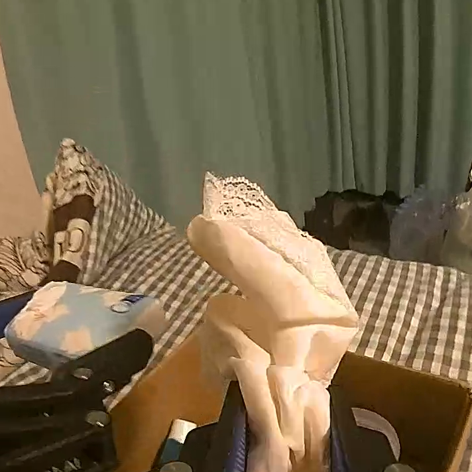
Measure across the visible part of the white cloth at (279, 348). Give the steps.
Physical size ≈ 4.6 cm
Edges: (211, 366), (355, 330)
Size in pixels = sqrt((355 - 211)^2 + (366 - 330)^2) = 148 px
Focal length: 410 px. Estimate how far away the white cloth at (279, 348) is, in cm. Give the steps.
Distance from the camera = focal length * physical size / size in pixels = 410 * 4.6 / 148 = 12.7 cm
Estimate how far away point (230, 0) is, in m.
1.036
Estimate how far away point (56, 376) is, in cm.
12.3
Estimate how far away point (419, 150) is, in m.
1.912
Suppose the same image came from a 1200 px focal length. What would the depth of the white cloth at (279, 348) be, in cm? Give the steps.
Distance from the camera = focal length * physical size / size in pixels = 1200 * 4.6 / 148 = 37.3 cm
